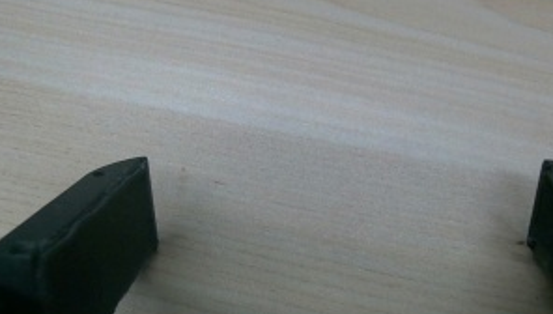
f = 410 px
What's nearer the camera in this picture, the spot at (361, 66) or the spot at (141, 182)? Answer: spot at (141, 182)
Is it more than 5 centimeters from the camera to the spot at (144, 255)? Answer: Yep
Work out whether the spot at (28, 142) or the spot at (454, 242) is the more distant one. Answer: spot at (28, 142)
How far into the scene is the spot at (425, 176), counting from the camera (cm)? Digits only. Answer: 10.7
